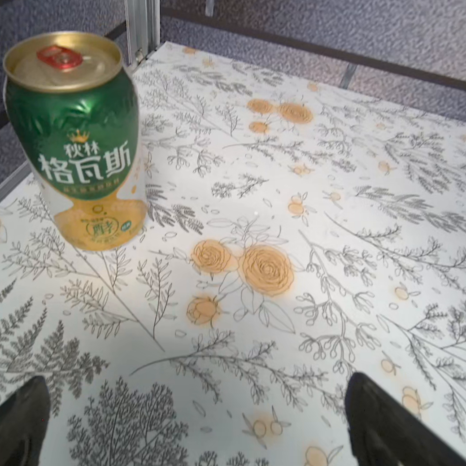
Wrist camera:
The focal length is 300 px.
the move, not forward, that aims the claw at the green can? Left 2.1 in, up 2.1 in.
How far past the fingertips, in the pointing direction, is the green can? 3.0 in.
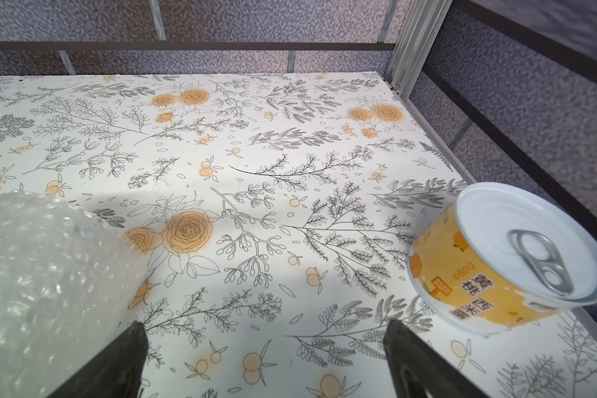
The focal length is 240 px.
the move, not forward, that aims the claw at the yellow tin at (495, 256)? Right 5.0 in, up 0.1 in.
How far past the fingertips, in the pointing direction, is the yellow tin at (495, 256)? 1.7 in.
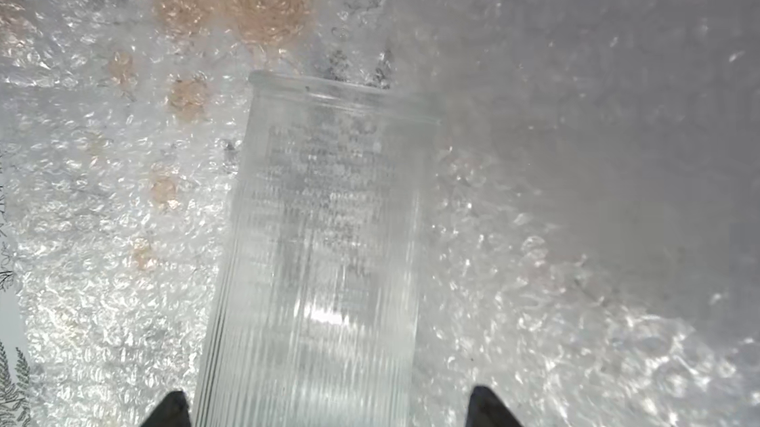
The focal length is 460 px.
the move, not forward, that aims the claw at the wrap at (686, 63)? Right 5.0 in, up 1.7 in.
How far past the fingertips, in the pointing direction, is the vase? 3.7 in.
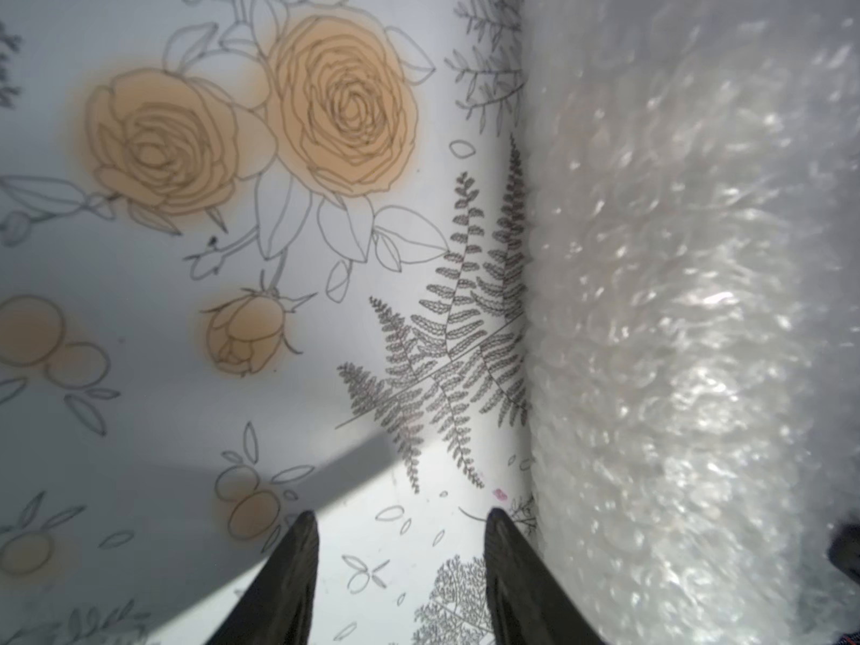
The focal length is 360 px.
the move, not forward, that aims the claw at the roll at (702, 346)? Right 2.6 in, up 1.9 in.
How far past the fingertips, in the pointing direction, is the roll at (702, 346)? 0.2 in.
